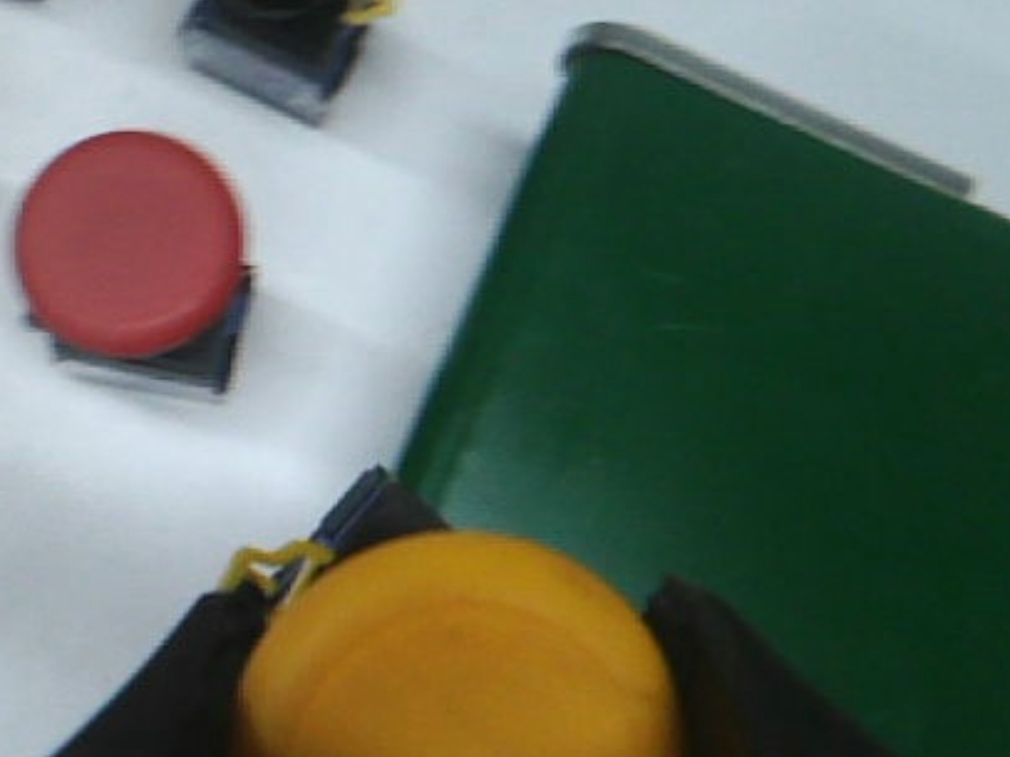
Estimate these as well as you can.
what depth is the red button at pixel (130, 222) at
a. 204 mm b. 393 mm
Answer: a
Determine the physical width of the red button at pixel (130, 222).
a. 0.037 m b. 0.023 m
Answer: a
